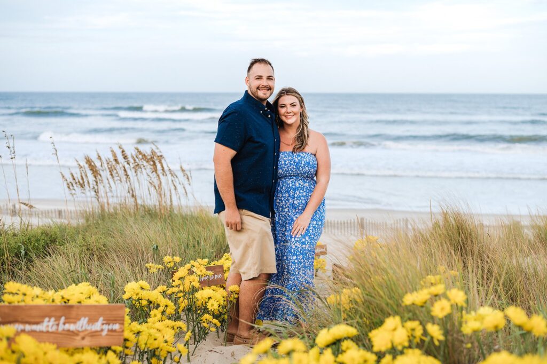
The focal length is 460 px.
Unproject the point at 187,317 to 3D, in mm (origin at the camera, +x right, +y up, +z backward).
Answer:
(-698, -1100, -3730)

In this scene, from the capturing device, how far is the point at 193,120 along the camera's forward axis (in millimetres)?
37219

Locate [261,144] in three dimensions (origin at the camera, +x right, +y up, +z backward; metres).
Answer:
(-0.10, 0.31, -3.78)

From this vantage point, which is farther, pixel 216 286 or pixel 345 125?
pixel 345 125

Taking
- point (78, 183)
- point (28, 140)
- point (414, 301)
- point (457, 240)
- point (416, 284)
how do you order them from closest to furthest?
point (414, 301) → point (416, 284) → point (457, 240) → point (78, 183) → point (28, 140)

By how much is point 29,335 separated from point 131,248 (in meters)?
3.15

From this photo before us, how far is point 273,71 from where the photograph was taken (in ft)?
13.1

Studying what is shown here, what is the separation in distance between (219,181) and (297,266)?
1.02 meters

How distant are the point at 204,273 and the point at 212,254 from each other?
1344 mm

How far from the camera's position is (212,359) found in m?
3.46

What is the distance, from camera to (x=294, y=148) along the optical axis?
4.12m

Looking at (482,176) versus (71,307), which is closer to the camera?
(71,307)

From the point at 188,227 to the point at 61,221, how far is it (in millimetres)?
2360

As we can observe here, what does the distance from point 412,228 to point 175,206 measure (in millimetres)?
3892

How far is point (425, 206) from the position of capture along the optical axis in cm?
1093

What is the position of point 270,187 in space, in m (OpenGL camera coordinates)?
(-0.03, -0.04, -3.93)

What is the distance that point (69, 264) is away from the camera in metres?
4.62

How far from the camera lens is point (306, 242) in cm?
407

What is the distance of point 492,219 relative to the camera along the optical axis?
9258 millimetres

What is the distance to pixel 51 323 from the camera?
2127 millimetres

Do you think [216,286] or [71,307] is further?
[216,286]

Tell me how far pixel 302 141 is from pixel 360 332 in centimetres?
196

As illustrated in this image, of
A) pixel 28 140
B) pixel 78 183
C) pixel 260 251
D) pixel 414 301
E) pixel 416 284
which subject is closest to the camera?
pixel 414 301
